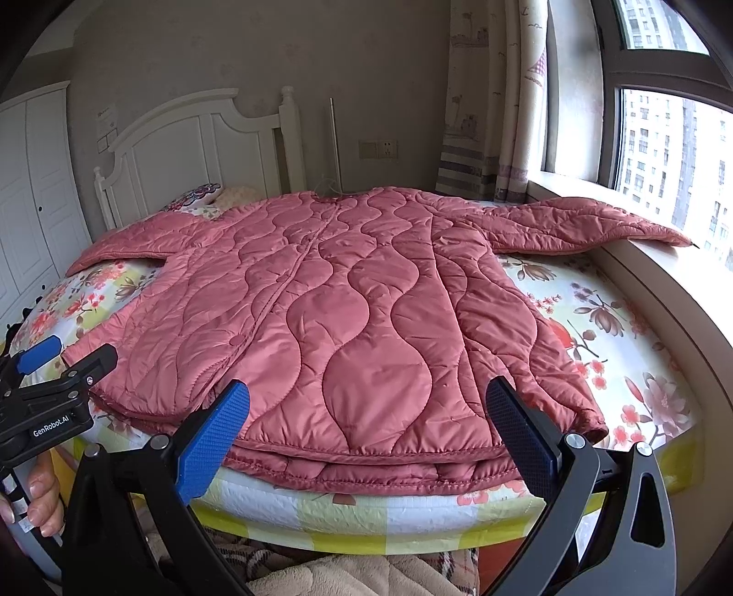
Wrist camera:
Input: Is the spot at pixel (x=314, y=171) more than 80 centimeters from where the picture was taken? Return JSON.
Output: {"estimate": true}
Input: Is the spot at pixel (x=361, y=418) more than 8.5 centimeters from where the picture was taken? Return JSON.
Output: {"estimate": true}
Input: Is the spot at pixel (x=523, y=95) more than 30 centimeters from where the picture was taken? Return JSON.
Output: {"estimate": true}
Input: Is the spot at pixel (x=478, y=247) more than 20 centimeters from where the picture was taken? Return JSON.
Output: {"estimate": true}
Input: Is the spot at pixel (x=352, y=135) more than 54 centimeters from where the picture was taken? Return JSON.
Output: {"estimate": true}
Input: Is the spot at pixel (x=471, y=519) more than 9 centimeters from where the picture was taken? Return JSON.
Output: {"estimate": true}
